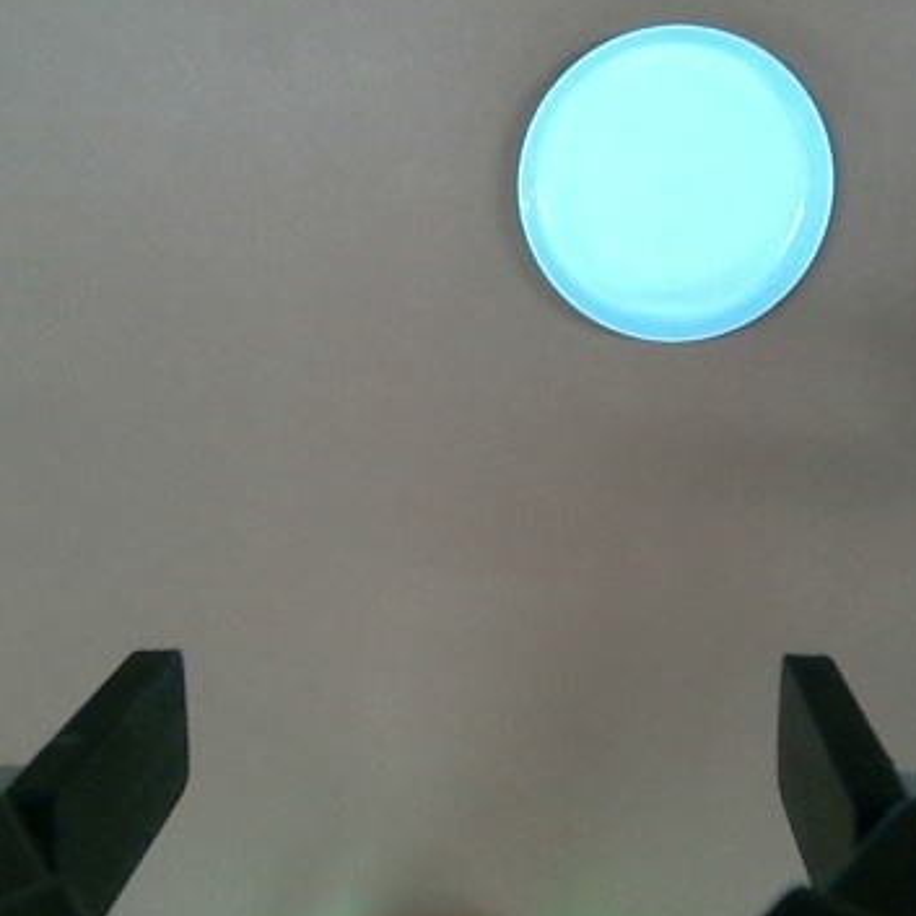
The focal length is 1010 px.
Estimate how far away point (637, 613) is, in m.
0.658
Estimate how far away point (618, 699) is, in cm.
66.7
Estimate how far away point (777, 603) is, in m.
0.654
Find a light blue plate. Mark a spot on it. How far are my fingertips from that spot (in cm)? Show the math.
Where the fingertips would meet: at (482, 710), depth ~ 16.4 cm
Light blue plate: at (678, 175), depth ~ 60.5 cm
Ahead = object depth - fingertip depth = 60.5 - 16.4 = 44.1 cm
Right of the fingertips ~ 9.0 cm
Down from the fingertips ~ -15.6 cm
Straight-line distance = sqrt(ahead**2 + right**2 + down**2) = sqrt(44.1**2 + 9.0**2 + (-15.6)**2) = 47.6 cm
